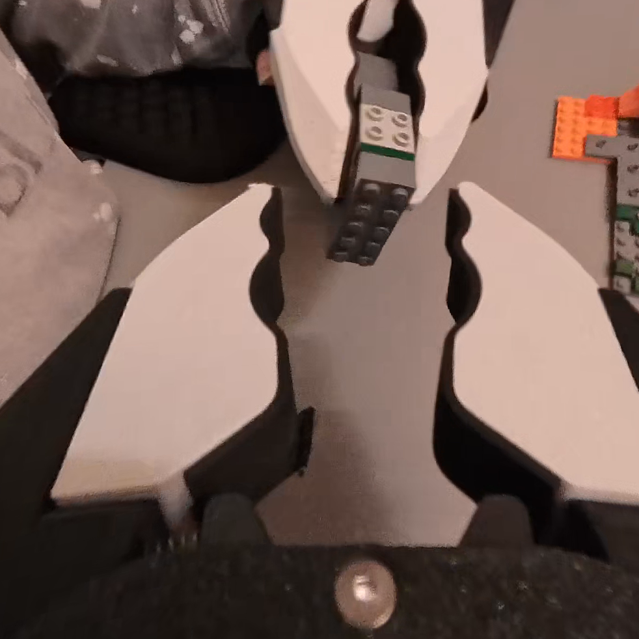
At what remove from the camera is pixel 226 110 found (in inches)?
12.13

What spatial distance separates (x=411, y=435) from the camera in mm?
225

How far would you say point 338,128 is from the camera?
0.469ft

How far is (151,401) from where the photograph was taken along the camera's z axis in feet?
0.256

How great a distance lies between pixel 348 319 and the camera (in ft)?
0.830

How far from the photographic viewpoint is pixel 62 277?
0.263 meters
